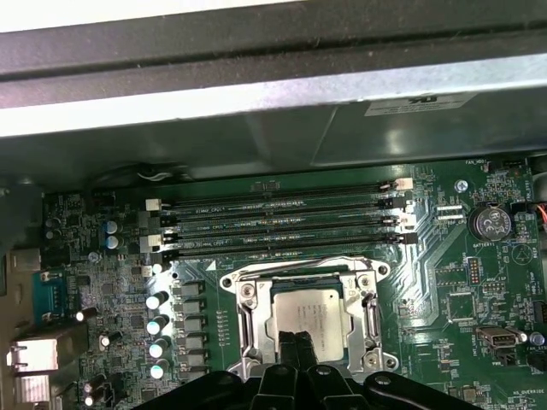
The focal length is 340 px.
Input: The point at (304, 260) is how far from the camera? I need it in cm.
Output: 20.4
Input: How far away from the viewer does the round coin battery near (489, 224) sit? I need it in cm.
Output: 19.7
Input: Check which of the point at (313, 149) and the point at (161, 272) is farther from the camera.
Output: point at (161, 272)
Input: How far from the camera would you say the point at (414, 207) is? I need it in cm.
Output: 20.5
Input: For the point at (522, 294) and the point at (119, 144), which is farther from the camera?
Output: point at (522, 294)
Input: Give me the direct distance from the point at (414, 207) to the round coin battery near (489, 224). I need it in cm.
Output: 4.3
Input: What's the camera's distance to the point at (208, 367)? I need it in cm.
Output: 20.5
